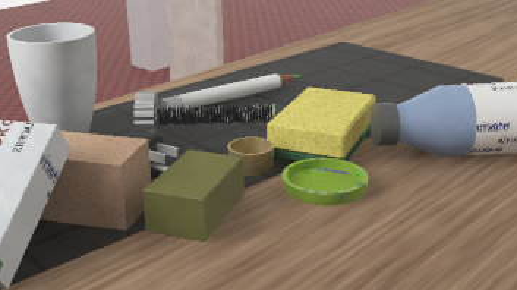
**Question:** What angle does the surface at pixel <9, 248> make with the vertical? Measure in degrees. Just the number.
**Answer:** 0

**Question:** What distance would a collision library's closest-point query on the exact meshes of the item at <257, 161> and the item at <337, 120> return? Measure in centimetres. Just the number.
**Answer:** 0.5

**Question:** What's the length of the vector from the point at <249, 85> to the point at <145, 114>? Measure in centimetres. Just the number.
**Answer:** 13.9

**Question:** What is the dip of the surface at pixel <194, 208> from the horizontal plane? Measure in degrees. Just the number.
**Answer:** 90

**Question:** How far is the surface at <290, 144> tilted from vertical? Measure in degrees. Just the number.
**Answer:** 3

